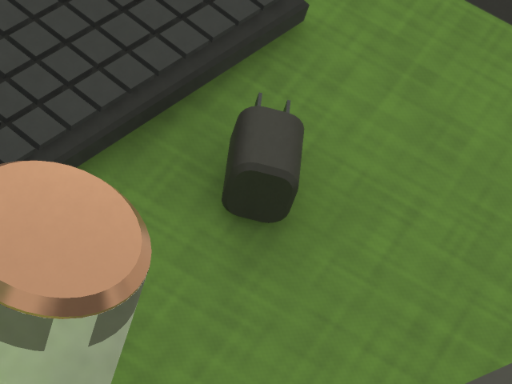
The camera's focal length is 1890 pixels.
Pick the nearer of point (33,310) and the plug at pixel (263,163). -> point (33,310)
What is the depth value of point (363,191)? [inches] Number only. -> 32.4
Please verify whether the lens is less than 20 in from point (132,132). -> no
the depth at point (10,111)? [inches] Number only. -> 30.5
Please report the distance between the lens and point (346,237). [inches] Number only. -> 31.5
